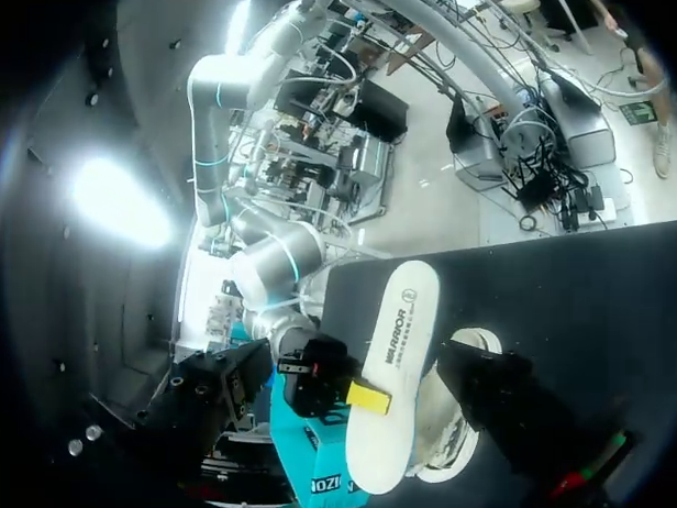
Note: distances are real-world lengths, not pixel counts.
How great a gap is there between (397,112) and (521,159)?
1484mm

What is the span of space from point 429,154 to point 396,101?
2.680 ft

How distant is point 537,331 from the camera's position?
196 mm

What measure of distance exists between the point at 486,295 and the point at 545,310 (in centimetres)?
9.9

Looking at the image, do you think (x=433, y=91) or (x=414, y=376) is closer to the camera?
(x=414, y=376)

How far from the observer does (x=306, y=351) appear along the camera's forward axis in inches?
9.56

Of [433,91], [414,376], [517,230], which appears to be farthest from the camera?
[433,91]

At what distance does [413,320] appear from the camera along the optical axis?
0.181 metres

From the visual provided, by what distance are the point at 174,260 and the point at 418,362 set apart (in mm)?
4514

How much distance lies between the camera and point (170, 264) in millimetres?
3405

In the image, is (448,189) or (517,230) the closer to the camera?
(517,230)

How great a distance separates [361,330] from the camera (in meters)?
0.555

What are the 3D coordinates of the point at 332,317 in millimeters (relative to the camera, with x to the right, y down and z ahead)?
(-20, 198, 713)

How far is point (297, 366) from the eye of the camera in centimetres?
22.7

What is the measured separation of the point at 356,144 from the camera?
1.924m

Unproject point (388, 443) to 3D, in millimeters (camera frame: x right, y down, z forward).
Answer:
(42, 171, 154)

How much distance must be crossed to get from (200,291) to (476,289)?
441.8 cm

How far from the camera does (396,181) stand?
1.828 meters

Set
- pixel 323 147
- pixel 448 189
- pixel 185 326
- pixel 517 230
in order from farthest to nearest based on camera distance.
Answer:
pixel 185 326
pixel 323 147
pixel 448 189
pixel 517 230

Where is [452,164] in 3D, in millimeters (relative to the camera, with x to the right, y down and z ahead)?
(720, -581, 1282)

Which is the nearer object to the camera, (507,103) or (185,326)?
(507,103)

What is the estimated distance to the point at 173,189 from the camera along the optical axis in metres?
2.988

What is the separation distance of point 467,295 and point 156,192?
381.6 cm
